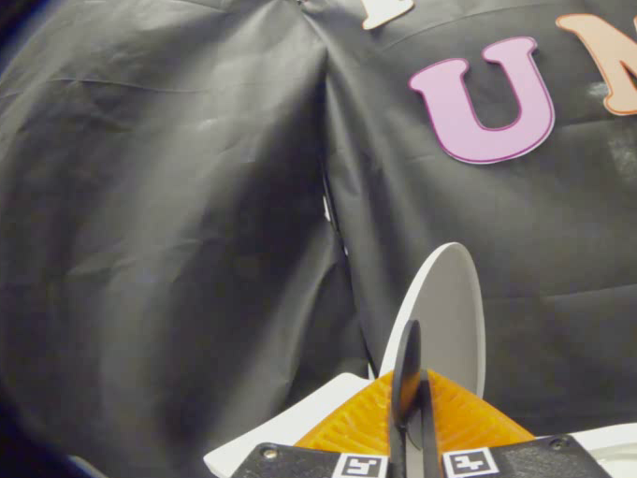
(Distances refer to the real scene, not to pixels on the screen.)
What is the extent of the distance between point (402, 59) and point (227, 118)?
489 mm

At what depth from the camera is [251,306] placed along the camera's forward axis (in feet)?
1.58

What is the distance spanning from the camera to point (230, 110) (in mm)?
590

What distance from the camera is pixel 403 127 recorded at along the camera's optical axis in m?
0.65

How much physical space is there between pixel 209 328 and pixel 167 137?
16.19 inches

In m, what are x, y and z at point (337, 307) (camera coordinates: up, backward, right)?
(-0.147, -0.558, 0.031)

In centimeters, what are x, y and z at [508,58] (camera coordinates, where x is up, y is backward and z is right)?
(47.3, -45.1, 37.5)

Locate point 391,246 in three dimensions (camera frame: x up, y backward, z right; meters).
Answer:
(-0.017, -0.593, 0.146)

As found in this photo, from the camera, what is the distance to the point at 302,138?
0.65 m

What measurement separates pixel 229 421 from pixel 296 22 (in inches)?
51.25

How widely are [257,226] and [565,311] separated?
0.57 metres

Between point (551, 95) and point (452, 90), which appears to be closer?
point (551, 95)

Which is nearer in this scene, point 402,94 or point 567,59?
point 567,59

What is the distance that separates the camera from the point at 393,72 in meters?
0.68

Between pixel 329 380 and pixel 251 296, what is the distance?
0.22 meters

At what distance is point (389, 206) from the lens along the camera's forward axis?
626 mm

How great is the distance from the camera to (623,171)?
30.4 centimetres

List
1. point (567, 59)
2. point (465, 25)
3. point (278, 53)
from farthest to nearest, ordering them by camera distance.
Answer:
point (278, 53)
point (465, 25)
point (567, 59)

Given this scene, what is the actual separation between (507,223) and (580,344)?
304 mm

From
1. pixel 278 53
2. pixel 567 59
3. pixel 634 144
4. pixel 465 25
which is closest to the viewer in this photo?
pixel 634 144

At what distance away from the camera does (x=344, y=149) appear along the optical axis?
25.99 inches

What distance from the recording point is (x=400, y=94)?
2.171 feet
